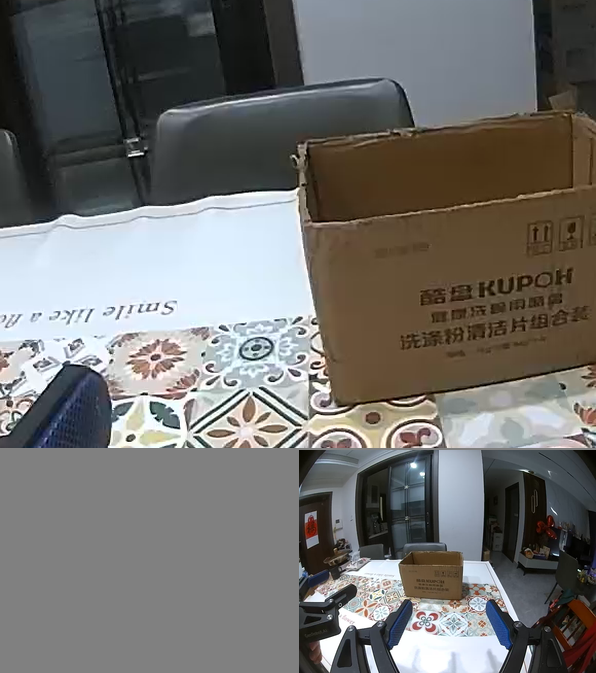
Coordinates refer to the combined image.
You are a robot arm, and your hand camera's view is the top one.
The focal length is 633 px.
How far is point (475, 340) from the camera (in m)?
0.42
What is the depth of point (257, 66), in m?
1.59
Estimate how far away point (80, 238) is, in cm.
75.0
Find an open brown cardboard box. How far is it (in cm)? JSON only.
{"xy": [475, 259], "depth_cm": 38.9}
